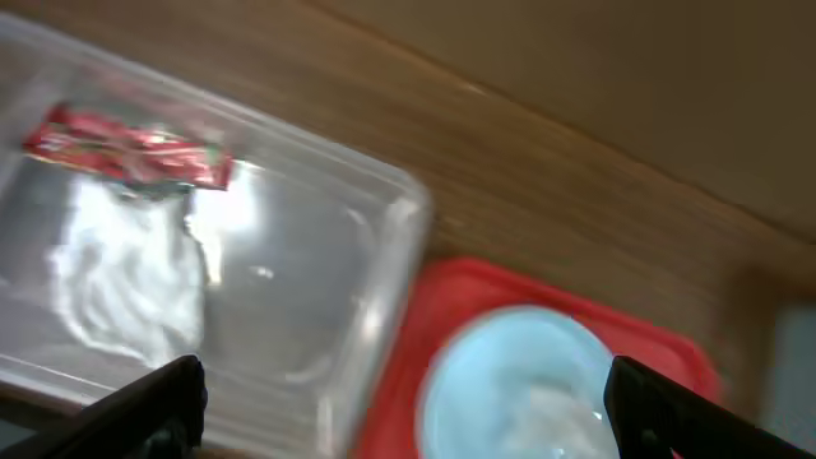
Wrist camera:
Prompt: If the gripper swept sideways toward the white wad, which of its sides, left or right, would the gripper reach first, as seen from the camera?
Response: right

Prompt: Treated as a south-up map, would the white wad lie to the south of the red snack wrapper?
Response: no

